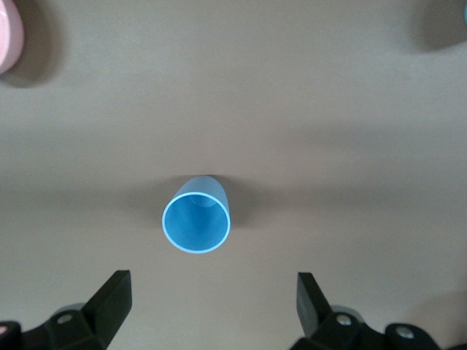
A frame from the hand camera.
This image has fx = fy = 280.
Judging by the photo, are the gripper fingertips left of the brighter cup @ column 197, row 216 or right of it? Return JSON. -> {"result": "right"}
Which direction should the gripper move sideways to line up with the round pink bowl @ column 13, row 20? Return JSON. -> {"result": "left"}
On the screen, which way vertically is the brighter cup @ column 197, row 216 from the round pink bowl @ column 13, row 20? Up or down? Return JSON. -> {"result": "down"}
